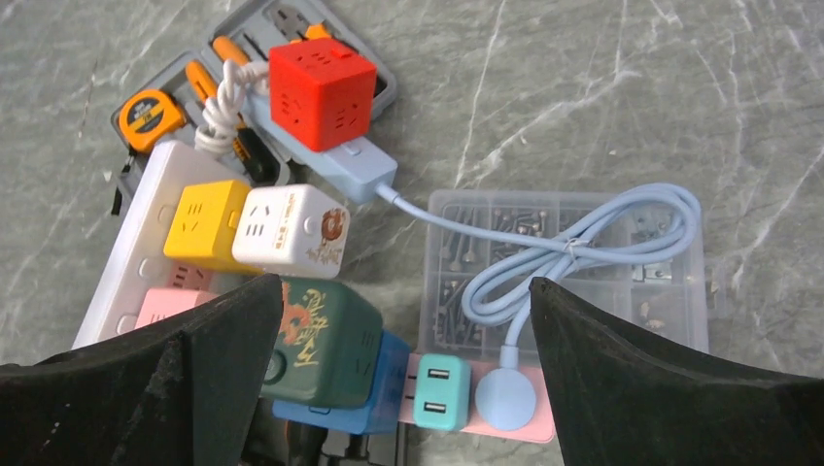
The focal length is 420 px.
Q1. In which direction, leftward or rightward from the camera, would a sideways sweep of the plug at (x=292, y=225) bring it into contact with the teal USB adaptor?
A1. rightward

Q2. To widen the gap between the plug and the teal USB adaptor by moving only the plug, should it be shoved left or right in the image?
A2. left

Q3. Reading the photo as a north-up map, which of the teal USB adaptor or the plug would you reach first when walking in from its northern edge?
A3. the plug

